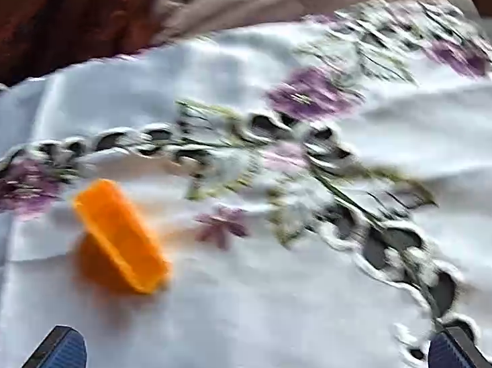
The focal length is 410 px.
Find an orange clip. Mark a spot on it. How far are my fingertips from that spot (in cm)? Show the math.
Where the fingertips would meet: pixel (259, 323), depth ≈ 12.9 cm
Orange clip: pixel (111, 219), depth ≈ 20.0 cm
Ahead = object depth − fingertip depth = 20.0 − 12.9 = 7.1 cm
Right of the fingertips ≈ -7.4 cm
Down from the fingertips ≈ -3.1 cm
Total distance = √(ahead² + right² + down²) = √(7.1² + (-7.4)² + (-3.1)²) = 10.7 cm
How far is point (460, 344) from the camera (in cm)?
9.3
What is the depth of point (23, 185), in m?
0.250
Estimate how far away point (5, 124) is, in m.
0.298
